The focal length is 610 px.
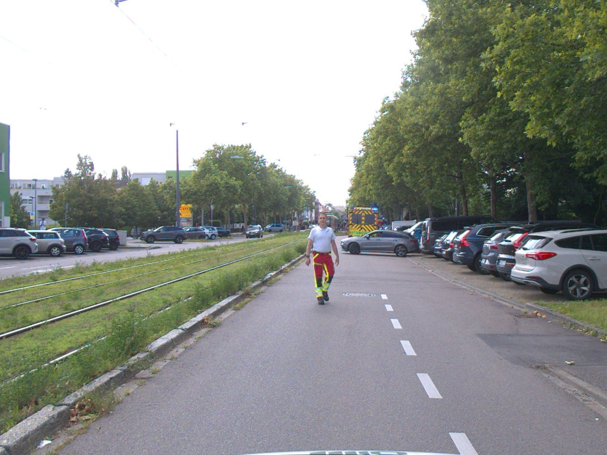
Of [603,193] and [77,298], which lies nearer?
[77,298]

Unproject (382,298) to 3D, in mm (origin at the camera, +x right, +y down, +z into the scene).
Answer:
(1692, 1457, 13143)

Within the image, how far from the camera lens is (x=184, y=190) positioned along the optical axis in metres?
73.2

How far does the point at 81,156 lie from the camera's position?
6139 cm

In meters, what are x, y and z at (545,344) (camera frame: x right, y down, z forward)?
(3.26, 1.50, 8.16)

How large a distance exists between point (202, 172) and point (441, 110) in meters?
52.9

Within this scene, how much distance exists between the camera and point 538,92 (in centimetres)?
1728

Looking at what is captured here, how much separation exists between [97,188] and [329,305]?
54.6 meters

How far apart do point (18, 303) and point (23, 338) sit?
450 centimetres

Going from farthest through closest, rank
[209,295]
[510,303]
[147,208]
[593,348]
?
1. [147,208]
2. [510,303]
3. [209,295]
4. [593,348]

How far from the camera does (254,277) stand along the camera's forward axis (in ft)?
51.5

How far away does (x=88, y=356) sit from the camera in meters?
7.23

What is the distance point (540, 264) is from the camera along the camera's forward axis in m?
13.3

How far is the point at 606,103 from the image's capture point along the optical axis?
53.1 ft

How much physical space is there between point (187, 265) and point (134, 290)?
8.39m

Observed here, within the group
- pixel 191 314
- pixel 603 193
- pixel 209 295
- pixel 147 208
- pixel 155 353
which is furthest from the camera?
pixel 147 208

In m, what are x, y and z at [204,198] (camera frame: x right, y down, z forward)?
(-11.92, -3.31, 74.02)

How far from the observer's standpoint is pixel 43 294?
13.8 m

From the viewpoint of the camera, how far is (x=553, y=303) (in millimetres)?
11442

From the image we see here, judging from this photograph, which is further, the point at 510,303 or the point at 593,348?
the point at 510,303

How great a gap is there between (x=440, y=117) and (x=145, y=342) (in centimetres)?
2202

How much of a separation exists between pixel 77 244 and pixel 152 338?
3244cm

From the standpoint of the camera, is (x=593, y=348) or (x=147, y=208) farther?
(x=147, y=208)
